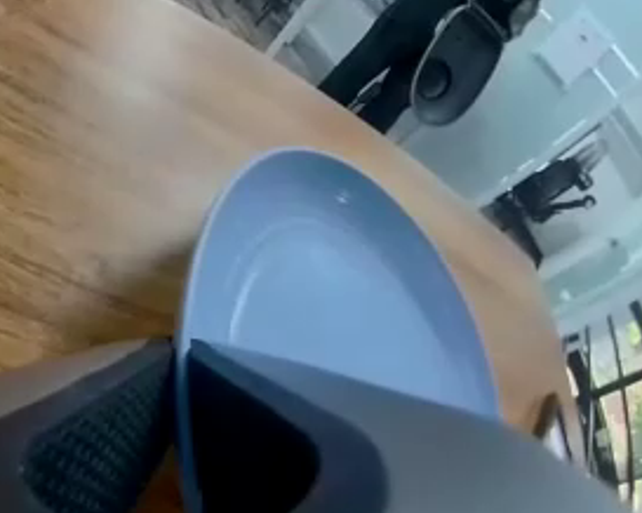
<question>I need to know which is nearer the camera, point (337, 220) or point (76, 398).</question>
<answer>point (76, 398)</answer>
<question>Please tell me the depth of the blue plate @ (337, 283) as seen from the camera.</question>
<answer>roughly 199 millimetres</answer>
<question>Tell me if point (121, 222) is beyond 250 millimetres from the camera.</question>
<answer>nope</answer>
